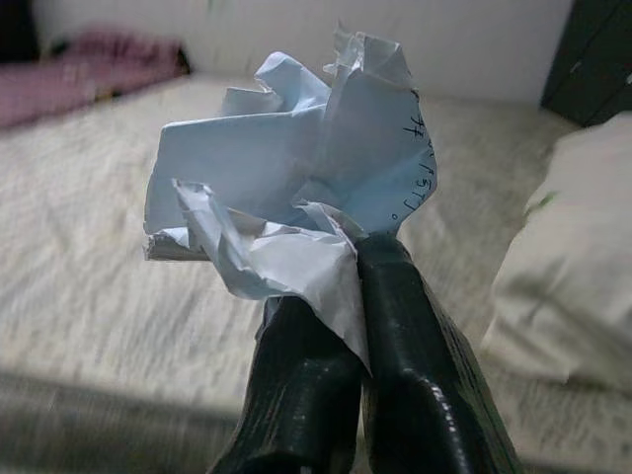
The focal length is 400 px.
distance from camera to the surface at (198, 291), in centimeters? 38.2 cm, roughly.
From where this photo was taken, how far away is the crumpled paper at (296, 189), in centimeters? The depth is 10.4 cm.
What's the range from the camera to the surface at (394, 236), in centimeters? 9.9 cm.
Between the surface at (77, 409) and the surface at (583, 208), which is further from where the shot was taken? The surface at (583, 208) is farther.
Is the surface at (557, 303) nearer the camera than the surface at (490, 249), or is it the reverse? Pretty sure it's the surface at (557, 303).
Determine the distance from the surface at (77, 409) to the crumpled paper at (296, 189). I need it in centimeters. Roughly 27.1 cm in a straight line.
